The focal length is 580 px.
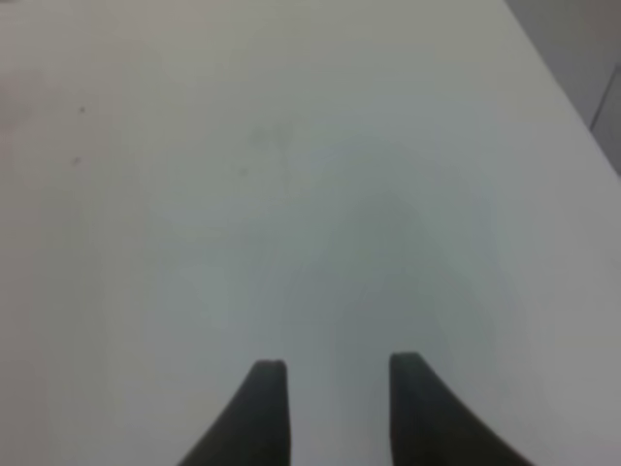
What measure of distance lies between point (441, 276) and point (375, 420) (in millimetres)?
106

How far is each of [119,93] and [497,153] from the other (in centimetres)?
33.6

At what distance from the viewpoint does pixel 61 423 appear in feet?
1.170

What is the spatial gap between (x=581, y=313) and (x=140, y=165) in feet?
1.133

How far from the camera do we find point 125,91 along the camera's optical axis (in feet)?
1.771

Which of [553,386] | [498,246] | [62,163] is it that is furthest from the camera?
[62,163]

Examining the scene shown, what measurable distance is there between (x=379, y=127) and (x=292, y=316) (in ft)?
0.595

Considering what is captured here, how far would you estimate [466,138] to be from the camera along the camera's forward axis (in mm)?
455

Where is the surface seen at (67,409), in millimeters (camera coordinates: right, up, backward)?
(-148, -105, -362)

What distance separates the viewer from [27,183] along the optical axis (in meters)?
0.486

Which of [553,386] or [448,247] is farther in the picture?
[448,247]

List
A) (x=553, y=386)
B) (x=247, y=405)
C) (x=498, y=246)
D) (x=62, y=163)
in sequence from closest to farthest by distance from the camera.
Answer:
(x=247, y=405), (x=553, y=386), (x=498, y=246), (x=62, y=163)

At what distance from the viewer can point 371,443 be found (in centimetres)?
32.7

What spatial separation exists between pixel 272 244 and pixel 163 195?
0.105m

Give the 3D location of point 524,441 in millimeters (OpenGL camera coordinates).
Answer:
(116, -110, -318)

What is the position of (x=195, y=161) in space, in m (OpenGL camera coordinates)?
(-0.092, 0.061, -0.478)

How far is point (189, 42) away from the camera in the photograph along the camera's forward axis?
0.572 m

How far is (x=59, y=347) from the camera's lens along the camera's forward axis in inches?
15.28

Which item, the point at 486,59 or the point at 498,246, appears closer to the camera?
the point at 498,246

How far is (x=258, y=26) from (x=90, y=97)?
0.567ft

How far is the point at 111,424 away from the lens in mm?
352

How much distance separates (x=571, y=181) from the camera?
41.9 centimetres

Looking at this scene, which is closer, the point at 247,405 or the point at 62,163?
the point at 247,405
